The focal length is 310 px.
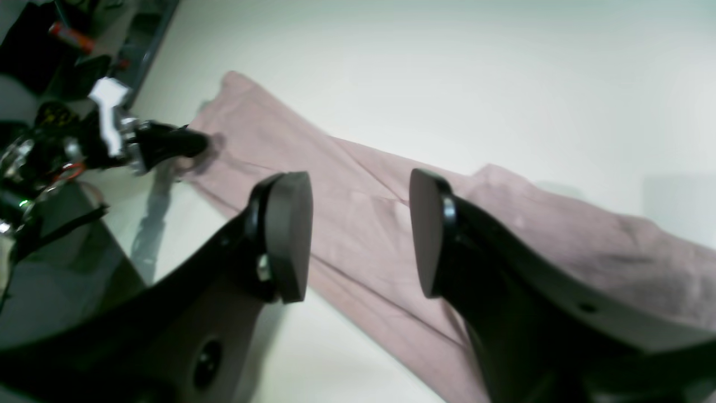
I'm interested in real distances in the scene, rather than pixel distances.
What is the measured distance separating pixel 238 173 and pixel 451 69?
0.278m

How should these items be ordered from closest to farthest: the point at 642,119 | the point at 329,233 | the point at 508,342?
1. the point at 508,342
2. the point at 642,119
3. the point at 329,233

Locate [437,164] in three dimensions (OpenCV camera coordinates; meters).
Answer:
(0.072, -0.034, 0.282)

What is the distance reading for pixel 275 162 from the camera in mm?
370

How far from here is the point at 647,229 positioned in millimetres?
203

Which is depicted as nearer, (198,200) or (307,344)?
(307,344)

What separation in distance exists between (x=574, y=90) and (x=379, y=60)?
0.625 feet

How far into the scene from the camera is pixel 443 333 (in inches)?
9.45

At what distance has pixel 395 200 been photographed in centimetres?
29.1

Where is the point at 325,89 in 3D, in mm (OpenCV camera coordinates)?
(-40, -133, 365)

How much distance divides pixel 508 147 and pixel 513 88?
55 mm

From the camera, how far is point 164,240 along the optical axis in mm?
426

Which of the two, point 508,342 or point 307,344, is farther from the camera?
point 307,344

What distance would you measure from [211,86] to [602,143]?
501mm

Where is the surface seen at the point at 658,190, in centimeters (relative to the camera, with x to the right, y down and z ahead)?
(20.4, -0.8, 20.6)

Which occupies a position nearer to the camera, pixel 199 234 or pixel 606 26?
pixel 606 26

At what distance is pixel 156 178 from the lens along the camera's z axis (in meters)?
0.472

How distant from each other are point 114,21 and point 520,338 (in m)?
1.017

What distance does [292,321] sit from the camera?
30.6cm

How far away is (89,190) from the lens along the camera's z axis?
55.9cm

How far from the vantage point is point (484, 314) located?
76 mm

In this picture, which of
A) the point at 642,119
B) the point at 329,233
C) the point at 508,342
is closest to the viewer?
the point at 508,342

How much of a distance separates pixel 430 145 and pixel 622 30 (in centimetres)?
17.1
